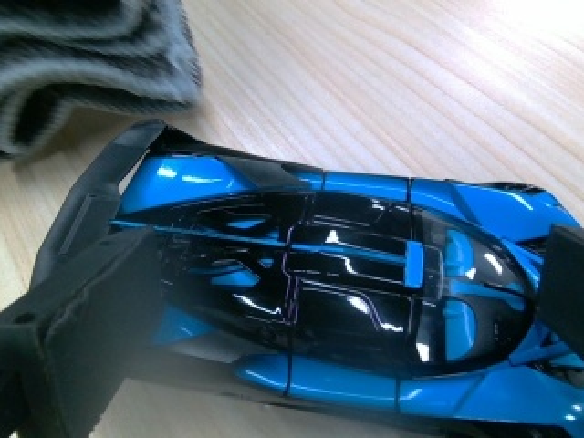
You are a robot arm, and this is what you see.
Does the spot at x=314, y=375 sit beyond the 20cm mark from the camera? No
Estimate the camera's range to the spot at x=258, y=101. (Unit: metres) 0.166
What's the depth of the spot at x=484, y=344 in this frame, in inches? 3.5
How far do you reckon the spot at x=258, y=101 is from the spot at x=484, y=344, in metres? 0.124
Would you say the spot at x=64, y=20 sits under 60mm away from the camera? No
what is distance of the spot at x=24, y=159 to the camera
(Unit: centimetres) 15.9
